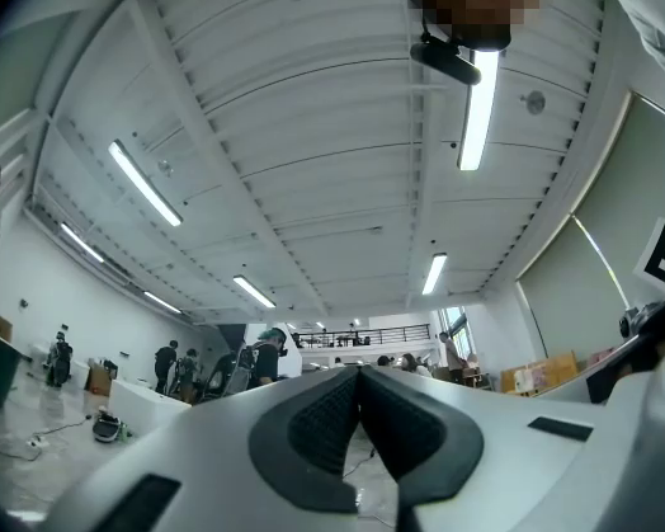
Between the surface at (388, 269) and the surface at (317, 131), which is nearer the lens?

the surface at (317, 131)

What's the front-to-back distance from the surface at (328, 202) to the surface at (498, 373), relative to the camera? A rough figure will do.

3 ft

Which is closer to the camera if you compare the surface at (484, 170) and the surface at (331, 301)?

the surface at (484, 170)

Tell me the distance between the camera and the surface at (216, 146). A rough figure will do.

5 ft

